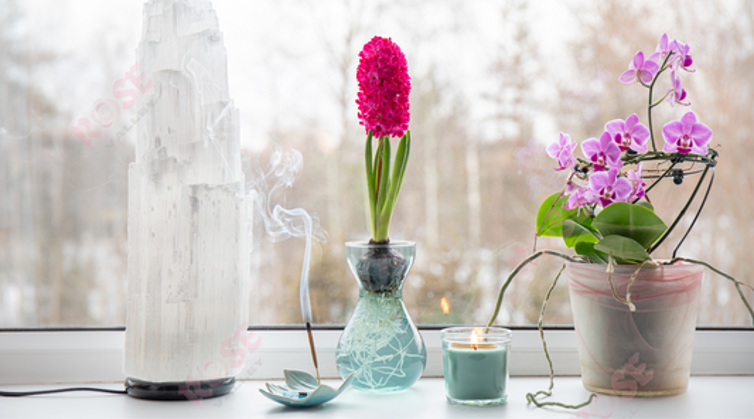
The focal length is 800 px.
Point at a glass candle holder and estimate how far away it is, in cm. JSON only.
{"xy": [476, 364], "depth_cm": 75.9}
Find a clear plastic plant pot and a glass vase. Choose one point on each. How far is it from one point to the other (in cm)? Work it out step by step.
Clear plastic plant pot: at (638, 331), depth ≈ 78.0 cm
Glass vase: at (381, 322), depth ≈ 80.8 cm
Gap across the image ≈ 25.2 cm
Depth gap = 80.8 − 78.0 = 2.8 cm
Straight-line distance = √(gap across the image² + depth gap²) = √(25.2² + 2.8²) = 25.4 cm
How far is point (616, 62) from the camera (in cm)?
99.2
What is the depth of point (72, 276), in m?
0.942
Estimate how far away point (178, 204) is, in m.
0.771
